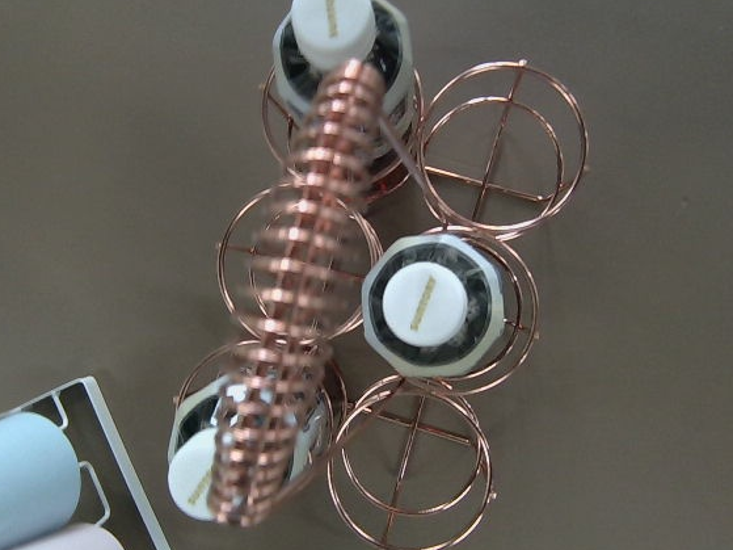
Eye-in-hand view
Operator: I'd like the distance from the camera to the point at 79,101.
A: 0.121 metres B: 0.062 metres C: 0.237 metres D: 0.466 metres
Robot: D
Operator: What's the additional depth of the point at 38,125 compared with the point at 20,540?
A: 0.137 metres B: 0.071 metres
Robot: A
Operator: What distance is the point at 506,336 from the camera at?
A: 0.234 metres B: 0.422 metres
Robot: B
